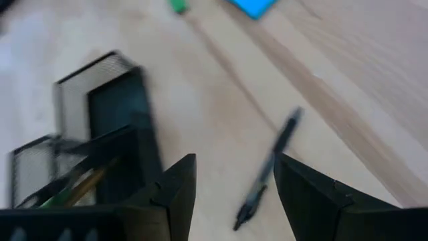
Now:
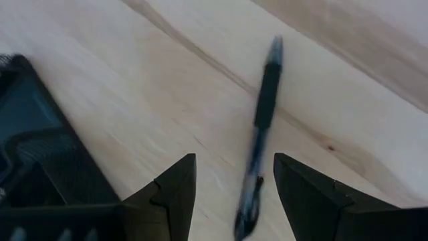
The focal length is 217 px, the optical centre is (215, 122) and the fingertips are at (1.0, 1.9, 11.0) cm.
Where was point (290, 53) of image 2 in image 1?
[306, 118]
